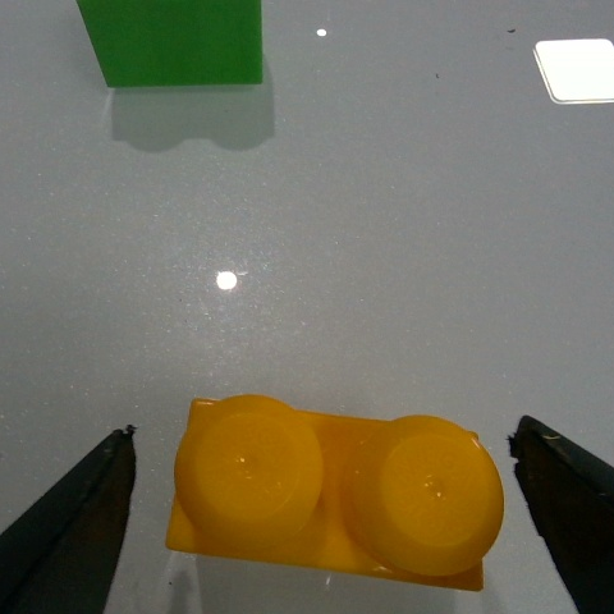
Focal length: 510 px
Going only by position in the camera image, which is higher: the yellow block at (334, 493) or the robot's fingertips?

the robot's fingertips

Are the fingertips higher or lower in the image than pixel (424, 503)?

higher

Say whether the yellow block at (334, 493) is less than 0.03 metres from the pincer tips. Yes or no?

yes

